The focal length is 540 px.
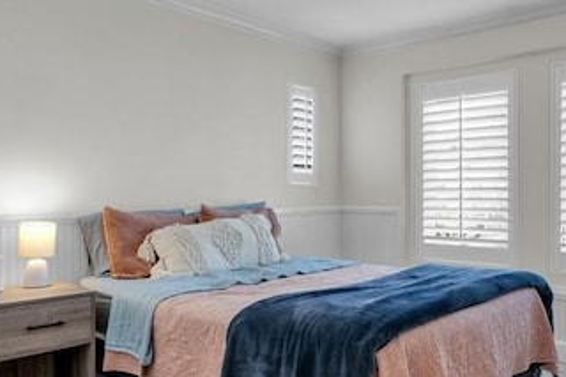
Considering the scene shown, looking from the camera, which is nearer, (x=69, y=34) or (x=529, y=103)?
(x=69, y=34)

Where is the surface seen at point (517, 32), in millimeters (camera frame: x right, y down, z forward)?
(1793, -1183, 4028)

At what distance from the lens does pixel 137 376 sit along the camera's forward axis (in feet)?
8.88

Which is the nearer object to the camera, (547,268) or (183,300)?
(183,300)

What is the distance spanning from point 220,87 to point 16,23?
1.49 m

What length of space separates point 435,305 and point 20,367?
7.53ft

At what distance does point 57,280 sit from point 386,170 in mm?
2905

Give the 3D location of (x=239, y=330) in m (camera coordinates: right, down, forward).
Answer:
(-0.18, 0.59, 2.23)

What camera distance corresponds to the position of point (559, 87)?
384cm

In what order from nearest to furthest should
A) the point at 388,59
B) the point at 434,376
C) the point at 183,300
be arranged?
the point at 434,376 < the point at 183,300 < the point at 388,59

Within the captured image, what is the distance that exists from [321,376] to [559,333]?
2705 millimetres

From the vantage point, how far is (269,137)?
459 centimetres

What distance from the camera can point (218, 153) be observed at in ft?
13.8

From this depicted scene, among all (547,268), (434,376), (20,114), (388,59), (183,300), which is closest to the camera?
(434,376)

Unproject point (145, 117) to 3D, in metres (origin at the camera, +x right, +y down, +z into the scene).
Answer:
(-0.93, -0.48, 3.74)

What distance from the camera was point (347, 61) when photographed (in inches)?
206

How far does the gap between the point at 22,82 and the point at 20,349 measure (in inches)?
58.8

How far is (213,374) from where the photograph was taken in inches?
91.6

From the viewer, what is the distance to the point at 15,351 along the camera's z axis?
2.56 m

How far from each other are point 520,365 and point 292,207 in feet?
8.25

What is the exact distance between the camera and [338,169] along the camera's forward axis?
207 inches

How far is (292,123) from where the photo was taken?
4820 millimetres

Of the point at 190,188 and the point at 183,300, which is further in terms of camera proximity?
the point at 190,188
